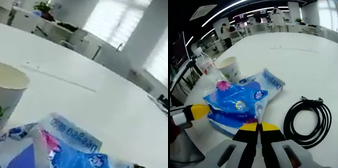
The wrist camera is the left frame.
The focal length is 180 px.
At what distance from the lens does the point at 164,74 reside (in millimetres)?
2762

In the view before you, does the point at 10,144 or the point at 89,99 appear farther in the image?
the point at 89,99

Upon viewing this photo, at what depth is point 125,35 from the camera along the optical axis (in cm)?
364.4

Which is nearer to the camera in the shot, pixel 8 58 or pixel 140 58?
pixel 8 58

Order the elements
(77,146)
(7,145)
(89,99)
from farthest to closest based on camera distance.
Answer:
1. (89,99)
2. (77,146)
3. (7,145)

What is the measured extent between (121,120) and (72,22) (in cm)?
521.5

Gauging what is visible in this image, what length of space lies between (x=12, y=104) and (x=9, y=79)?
1.77 inches

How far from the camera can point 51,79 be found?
514 millimetres

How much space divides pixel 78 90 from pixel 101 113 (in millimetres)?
110

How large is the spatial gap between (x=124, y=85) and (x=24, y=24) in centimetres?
243.3

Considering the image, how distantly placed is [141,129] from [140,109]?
288mm

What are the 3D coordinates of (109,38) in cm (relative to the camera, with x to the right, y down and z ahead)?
(62.1, -104.6, 397.3)

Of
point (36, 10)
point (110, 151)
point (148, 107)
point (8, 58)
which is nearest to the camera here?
point (110, 151)

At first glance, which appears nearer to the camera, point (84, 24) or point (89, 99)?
point (89, 99)

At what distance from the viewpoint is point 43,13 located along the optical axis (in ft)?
11.602

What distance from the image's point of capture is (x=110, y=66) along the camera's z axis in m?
2.043

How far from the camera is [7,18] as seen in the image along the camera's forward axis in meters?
2.599

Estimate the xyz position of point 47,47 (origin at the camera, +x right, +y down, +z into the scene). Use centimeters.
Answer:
(-17.9, -19.7, 90.8)

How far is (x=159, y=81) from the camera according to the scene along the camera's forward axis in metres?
2.793

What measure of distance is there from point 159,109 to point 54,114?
1288 mm

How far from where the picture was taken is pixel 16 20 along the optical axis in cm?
283.7

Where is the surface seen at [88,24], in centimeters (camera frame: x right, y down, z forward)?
(18.0, -165.5, 475.5)

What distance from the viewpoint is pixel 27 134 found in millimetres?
235
